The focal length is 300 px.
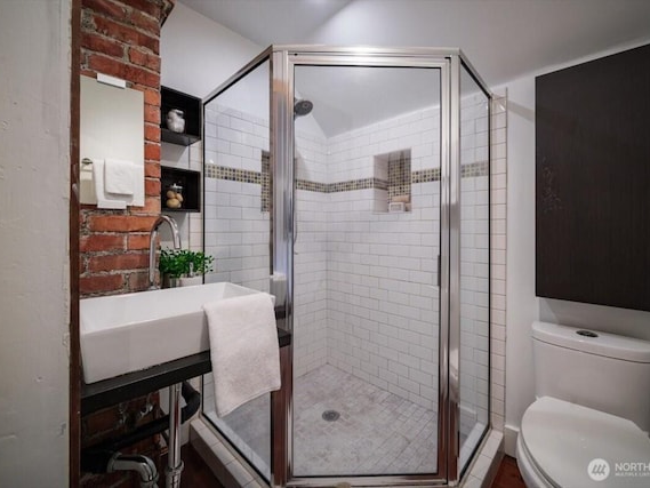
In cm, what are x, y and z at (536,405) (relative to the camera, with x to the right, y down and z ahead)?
(101, 77, 140)

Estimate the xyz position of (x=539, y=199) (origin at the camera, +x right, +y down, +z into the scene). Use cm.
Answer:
(114, -23, 155)

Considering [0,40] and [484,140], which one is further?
[484,140]

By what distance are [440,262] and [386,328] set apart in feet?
2.63

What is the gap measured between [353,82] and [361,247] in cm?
98

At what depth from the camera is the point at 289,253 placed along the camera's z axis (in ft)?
4.52

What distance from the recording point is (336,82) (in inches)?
60.4

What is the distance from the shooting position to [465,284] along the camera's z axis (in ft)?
4.93

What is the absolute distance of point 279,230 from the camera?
1348mm

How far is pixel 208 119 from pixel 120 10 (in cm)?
57

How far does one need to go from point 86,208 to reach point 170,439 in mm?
975

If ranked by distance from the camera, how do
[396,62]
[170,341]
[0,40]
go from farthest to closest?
[396,62], [170,341], [0,40]

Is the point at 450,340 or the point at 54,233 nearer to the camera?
the point at 54,233

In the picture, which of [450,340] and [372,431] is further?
[372,431]

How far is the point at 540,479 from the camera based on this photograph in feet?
3.38

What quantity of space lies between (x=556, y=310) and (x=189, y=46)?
2585mm

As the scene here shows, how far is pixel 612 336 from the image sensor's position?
1.40 metres

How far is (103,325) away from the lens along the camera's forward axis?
3.65 feet

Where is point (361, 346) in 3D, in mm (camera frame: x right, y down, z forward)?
(261, 723, 2091)

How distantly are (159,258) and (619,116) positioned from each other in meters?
2.25

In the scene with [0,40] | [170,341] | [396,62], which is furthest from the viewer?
[396,62]

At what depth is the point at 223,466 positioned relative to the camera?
58.4 inches

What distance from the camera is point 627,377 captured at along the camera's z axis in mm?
1273
